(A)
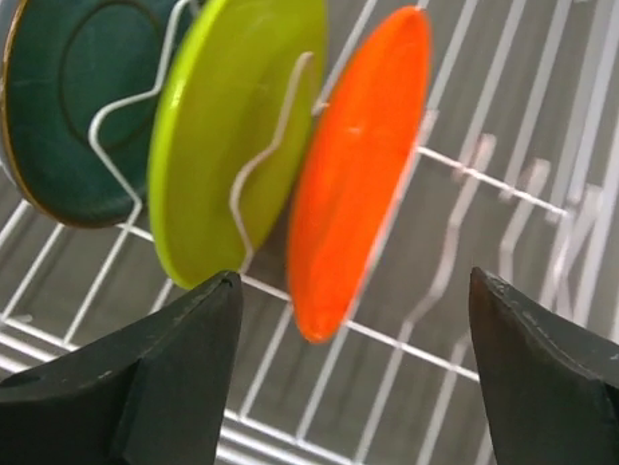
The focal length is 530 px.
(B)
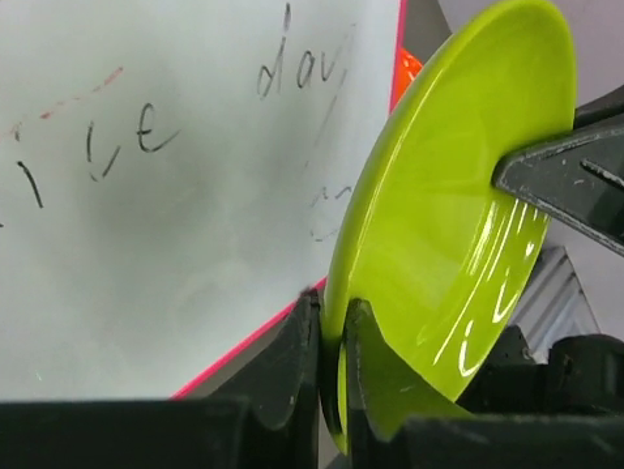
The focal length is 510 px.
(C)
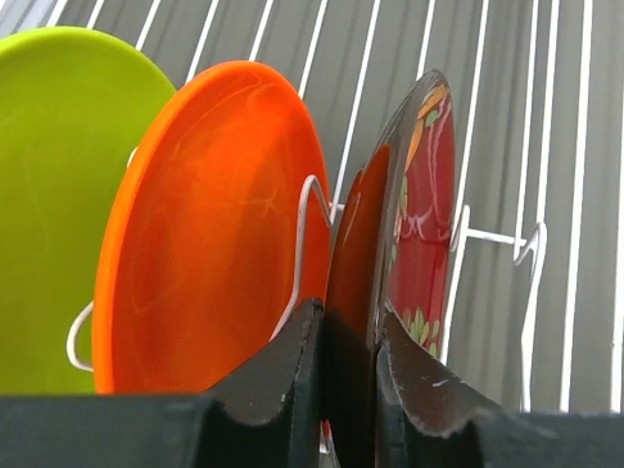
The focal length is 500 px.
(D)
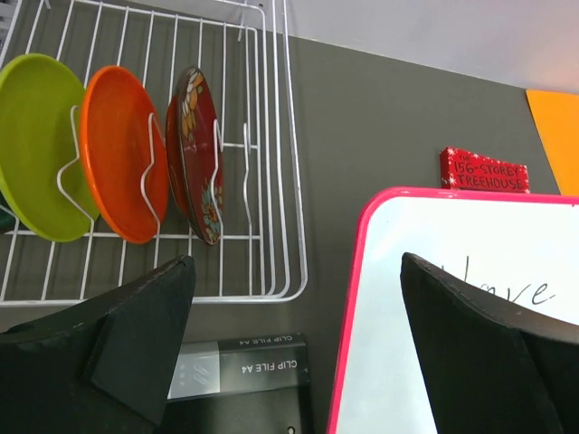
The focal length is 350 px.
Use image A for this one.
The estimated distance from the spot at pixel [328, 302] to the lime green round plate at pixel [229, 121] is 3.4 inches.
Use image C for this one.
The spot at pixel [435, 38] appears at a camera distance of 11.8 inches.
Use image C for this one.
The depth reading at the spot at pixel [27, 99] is 6.1 inches.
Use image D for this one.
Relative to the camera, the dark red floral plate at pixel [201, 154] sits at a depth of 12.8 inches.
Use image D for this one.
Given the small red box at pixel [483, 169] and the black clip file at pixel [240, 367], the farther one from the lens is the small red box.
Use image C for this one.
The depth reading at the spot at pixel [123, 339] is 5.0 inches.
